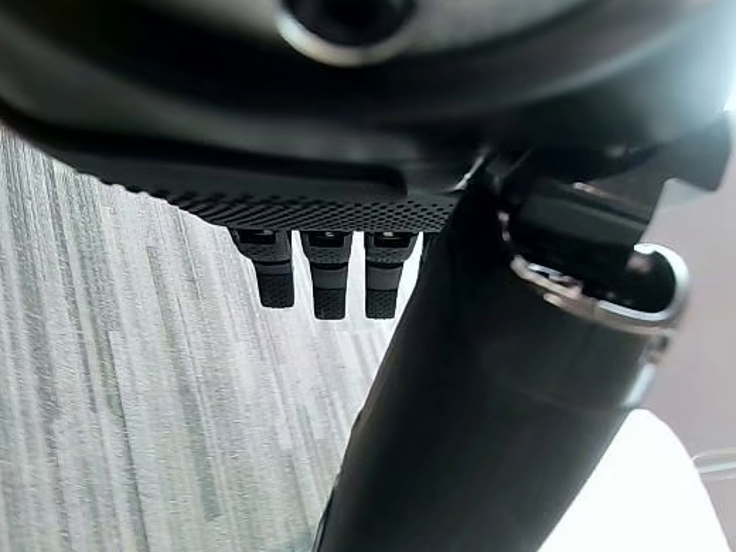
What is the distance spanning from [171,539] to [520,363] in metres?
0.742

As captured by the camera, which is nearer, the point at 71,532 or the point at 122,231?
the point at 71,532

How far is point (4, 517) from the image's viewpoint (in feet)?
1.605

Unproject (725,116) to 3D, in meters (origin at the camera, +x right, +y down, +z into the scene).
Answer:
(0.057, -0.025, 0.072)

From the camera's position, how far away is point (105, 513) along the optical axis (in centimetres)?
56.5

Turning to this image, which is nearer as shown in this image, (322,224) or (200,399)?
(322,224)

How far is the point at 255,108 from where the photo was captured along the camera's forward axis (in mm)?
57

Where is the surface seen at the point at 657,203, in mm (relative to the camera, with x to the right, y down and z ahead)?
(47, -12, 72)

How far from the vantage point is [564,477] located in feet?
0.233

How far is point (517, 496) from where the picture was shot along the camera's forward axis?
0.072m

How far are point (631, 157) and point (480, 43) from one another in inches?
1.36

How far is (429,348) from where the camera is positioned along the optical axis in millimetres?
75

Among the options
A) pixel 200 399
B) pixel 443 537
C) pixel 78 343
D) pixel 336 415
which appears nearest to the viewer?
pixel 443 537

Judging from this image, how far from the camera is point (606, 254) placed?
0.070 m

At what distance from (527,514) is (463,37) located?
74 millimetres

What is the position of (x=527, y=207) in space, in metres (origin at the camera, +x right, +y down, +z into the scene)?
(0.025, -0.011, 0.070)

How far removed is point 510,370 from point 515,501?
0.083 ft

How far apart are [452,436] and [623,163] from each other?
0.169 feet

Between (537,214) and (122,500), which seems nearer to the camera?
(537,214)

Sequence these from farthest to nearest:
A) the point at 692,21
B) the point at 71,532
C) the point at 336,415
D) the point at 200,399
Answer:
the point at 336,415 → the point at 200,399 → the point at 71,532 → the point at 692,21

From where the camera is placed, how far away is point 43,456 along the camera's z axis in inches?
21.35

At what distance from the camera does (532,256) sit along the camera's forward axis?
2.84 inches
